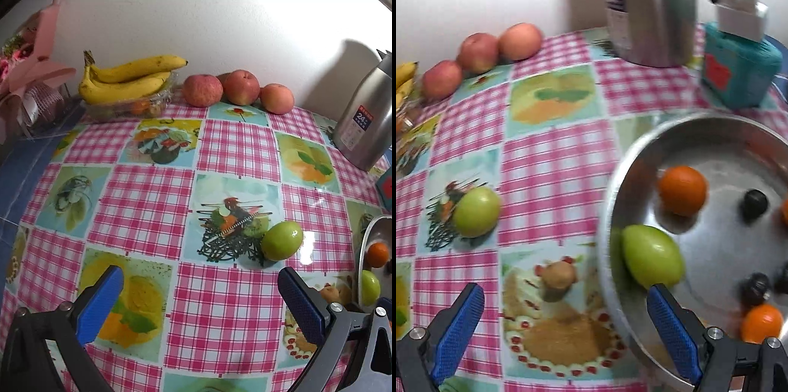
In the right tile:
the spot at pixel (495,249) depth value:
199 mm
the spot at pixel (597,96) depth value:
259 mm
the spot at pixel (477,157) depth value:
252 mm
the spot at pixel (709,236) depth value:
176 mm
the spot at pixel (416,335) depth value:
52 mm
